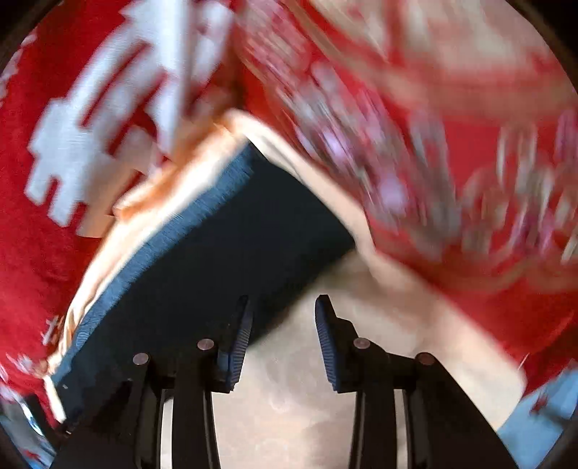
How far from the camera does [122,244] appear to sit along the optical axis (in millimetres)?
215

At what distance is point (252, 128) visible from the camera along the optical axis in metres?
0.211

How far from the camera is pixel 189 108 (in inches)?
6.85

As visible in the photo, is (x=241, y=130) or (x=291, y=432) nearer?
(x=291, y=432)

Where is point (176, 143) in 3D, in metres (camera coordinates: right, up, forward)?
(-0.110, 0.103, 0.189)

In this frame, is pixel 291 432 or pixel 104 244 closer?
pixel 291 432

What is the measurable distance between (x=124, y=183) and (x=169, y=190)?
54 millimetres

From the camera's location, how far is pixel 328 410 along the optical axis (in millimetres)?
140

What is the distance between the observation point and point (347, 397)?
0.141m

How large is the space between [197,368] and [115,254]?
0.242 metres

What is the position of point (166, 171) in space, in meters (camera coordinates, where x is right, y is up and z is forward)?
(-0.130, 0.079, 0.208)

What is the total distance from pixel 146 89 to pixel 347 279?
0.246 m

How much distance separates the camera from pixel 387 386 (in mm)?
52

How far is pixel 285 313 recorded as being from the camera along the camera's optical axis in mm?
169

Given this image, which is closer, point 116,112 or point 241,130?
point 116,112

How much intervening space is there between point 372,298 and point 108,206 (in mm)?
275

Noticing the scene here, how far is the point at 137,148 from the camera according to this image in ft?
0.557
